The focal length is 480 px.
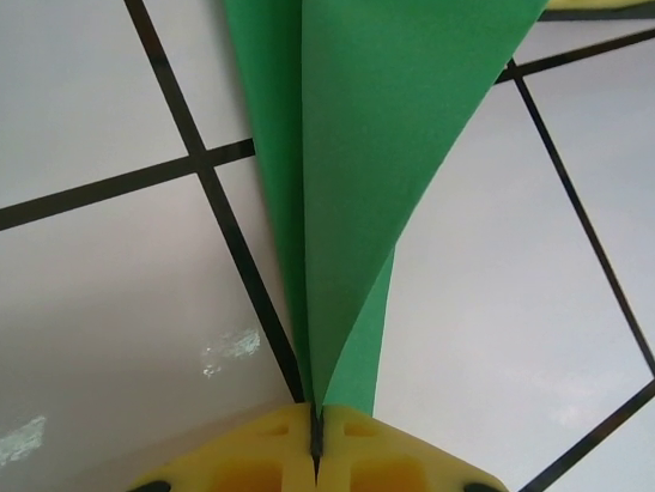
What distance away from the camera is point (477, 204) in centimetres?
12.7

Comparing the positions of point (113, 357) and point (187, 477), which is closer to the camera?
point (187, 477)

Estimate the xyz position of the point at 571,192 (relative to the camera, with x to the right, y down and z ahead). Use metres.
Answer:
(0.072, -0.016, 0.142)

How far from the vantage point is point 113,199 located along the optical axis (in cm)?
9.2

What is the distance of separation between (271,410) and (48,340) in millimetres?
44

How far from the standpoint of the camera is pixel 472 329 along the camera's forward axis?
11.8cm

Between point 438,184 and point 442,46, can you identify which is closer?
point 442,46

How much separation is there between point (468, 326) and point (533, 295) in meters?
0.024

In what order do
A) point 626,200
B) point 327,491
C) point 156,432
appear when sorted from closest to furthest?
point 327,491
point 156,432
point 626,200

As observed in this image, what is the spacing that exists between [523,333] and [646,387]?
4.5 centimetres

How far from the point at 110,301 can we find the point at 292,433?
0.042 m

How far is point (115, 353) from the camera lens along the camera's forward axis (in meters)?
0.086

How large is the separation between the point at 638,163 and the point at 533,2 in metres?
0.097

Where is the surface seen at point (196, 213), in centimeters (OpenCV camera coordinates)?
(-2.7, -0.7, 9.8)

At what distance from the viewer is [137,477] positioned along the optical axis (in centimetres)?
8.3

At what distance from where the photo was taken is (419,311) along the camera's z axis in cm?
11.3

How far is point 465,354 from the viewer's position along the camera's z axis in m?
0.115

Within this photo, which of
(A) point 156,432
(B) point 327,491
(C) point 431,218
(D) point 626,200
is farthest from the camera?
(D) point 626,200

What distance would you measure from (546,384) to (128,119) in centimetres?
11.9

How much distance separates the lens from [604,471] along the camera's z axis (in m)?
0.124

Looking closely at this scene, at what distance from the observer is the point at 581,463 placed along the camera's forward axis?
0.398 feet

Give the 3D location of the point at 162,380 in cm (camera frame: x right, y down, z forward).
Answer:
(-3.1, 2.5, 8.8)

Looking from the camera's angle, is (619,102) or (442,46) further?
(619,102)
